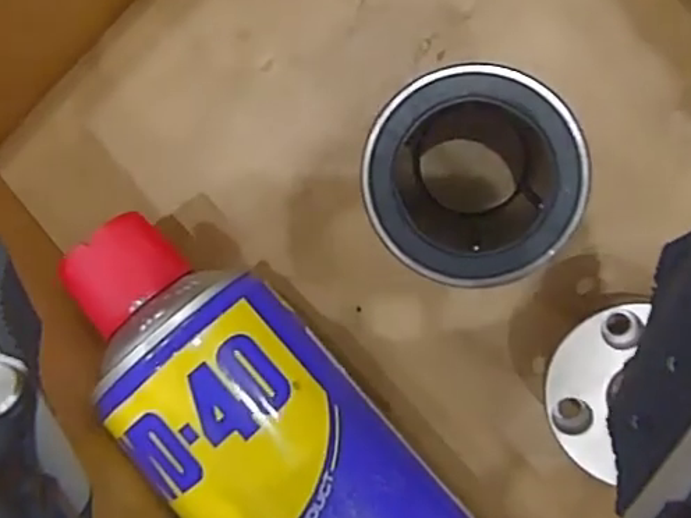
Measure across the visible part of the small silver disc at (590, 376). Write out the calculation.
Actual size ≈ 4.7 cm
Endpoints: (574, 463), (603, 310)
Size in the image = √((603 - 574)² + (463 - 310)²) = 156 px
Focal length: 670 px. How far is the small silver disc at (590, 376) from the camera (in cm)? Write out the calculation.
Distance = focal length × actual size / size in the image = 670 × 4.7 / 156 = 20.2 cm
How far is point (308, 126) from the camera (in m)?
0.23
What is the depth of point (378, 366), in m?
0.23
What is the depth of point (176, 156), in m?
0.24
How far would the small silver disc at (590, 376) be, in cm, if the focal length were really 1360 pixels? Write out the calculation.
Distance = focal length × actual size / size in the image = 1360 × 4.7 / 156 = 41.0 cm
